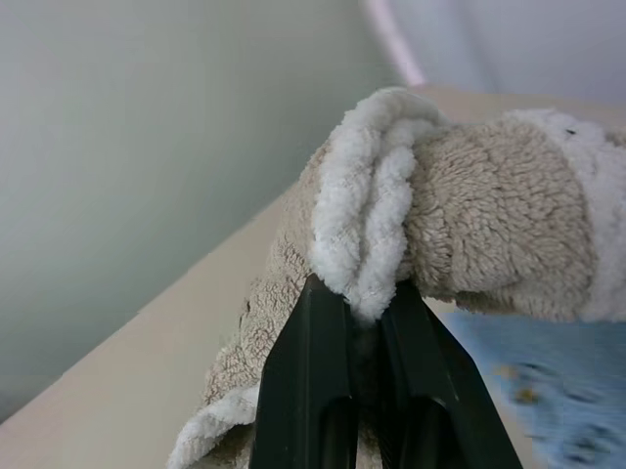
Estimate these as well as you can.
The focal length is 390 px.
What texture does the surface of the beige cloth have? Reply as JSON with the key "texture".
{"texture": "fuzzy"}

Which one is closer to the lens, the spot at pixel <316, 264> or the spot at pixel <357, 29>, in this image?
the spot at pixel <316, 264>

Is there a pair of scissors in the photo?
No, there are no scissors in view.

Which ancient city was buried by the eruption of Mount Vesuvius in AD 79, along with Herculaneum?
Pompeii was buried by that eruption along with Herculaneum.

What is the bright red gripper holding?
The gripper is black, and it holds fuzzy cloth.

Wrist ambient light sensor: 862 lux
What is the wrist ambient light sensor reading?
The wrist ambient light sensor reads 862 lux.

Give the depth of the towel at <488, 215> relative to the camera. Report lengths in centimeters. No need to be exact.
7 cm

